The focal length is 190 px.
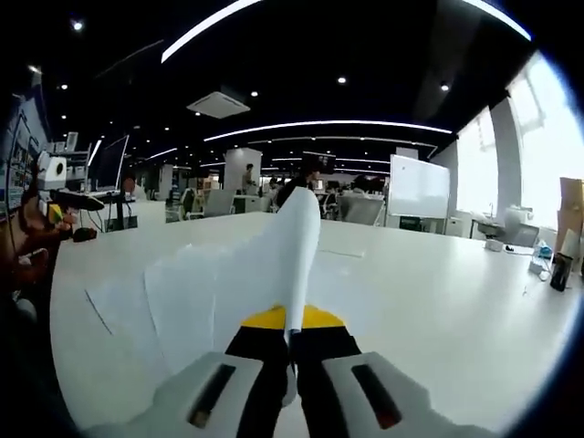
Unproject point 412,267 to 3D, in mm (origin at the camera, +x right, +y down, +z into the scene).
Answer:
(288, 110, 386)

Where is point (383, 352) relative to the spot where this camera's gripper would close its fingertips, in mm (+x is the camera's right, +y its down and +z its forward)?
(82, 78, 18)

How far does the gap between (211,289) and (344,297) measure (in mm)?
200

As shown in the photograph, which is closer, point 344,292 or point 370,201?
point 344,292

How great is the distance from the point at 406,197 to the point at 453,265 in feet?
5.066

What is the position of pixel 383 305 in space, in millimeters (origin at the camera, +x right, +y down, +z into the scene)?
(134, 122, 240)

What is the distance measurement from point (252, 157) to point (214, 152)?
1122mm

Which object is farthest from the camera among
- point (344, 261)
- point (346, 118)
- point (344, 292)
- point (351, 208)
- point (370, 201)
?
point (346, 118)

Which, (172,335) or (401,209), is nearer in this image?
(172,335)

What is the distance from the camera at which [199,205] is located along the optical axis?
8.699ft

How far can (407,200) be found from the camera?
5.595 feet

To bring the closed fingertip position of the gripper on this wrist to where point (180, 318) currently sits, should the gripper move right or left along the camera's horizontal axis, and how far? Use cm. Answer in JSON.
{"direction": "left", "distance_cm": 14.1}

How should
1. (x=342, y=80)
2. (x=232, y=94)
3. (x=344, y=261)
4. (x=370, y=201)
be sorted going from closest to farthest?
1. (x=344, y=261)
2. (x=370, y=201)
3. (x=342, y=80)
4. (x=232, y=94)

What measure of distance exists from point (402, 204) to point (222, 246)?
181.2 centimetres

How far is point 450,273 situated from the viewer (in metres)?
0.331

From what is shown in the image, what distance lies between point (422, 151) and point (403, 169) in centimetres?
450.8

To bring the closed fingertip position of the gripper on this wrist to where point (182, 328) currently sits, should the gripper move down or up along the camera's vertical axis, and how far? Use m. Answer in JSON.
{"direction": "down", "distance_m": 0.060}

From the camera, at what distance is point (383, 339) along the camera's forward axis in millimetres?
167

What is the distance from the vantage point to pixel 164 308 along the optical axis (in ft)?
0.602

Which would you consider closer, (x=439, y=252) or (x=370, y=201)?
(x=439, y=252)

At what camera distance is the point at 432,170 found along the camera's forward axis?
1.647 metres

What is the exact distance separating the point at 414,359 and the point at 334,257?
32.9cm

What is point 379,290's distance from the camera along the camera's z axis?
0.285 meters

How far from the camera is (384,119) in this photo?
11.153ft

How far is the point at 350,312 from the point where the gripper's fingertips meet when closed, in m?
0.135

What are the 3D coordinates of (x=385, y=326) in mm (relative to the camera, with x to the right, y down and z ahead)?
(115, 129, 192)

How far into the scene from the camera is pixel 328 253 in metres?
0.483
